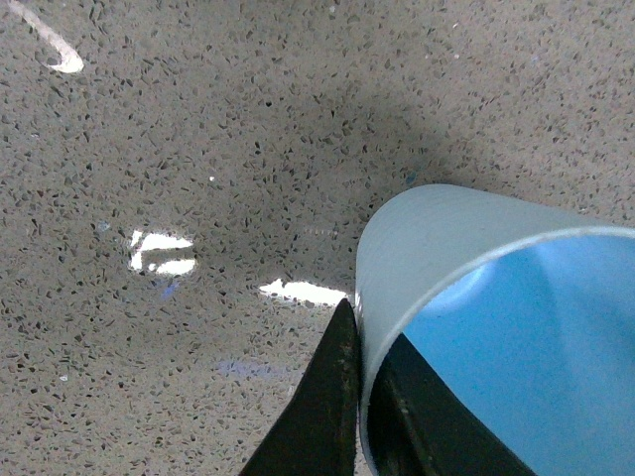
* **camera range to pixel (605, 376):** 11.1cm
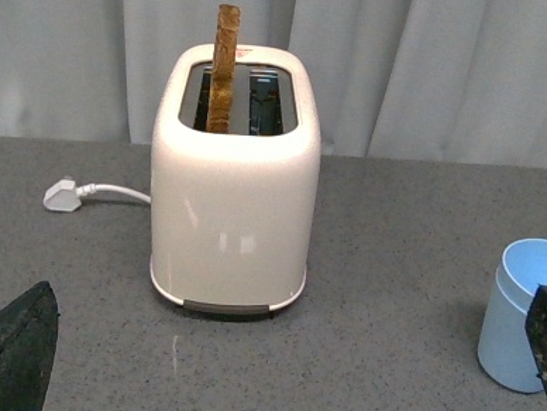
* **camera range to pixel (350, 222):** 60.9cm
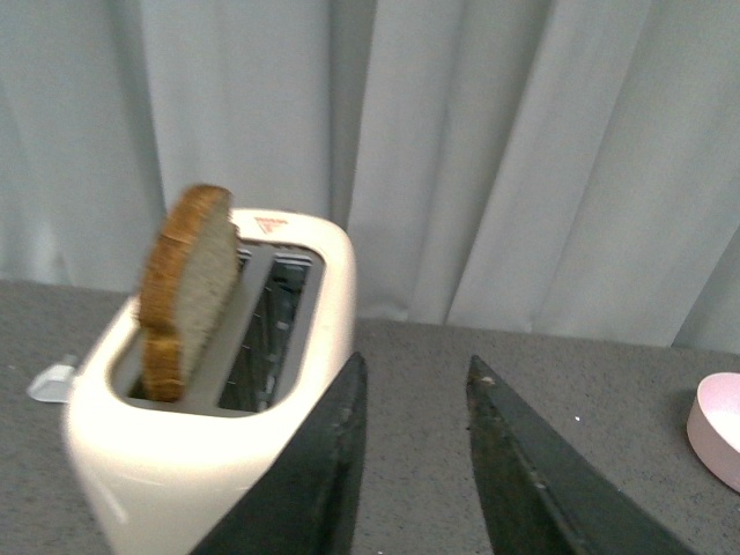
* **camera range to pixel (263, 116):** 40.3cm
